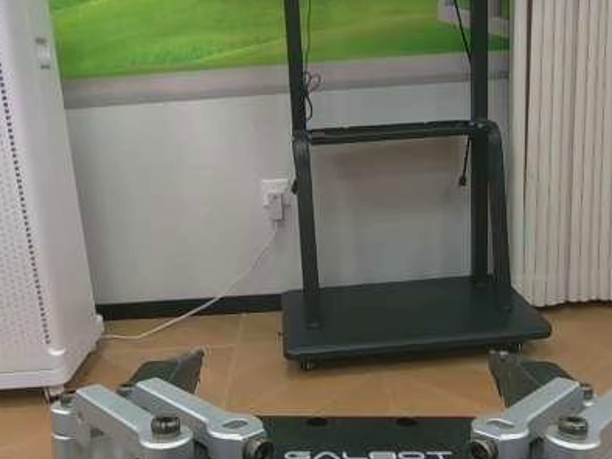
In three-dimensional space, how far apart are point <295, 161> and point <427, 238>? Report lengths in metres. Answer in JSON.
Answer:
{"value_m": 0.57}
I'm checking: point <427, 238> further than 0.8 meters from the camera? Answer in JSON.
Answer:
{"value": true}
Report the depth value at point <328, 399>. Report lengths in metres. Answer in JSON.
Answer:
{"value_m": 1.45}
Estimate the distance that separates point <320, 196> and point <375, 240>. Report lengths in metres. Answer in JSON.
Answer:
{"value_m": 0.22}
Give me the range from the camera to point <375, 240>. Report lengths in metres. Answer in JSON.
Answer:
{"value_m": 1.93}
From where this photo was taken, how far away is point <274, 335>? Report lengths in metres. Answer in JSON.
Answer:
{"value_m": 1.81}
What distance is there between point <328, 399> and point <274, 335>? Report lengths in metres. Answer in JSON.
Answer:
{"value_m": 0.40}
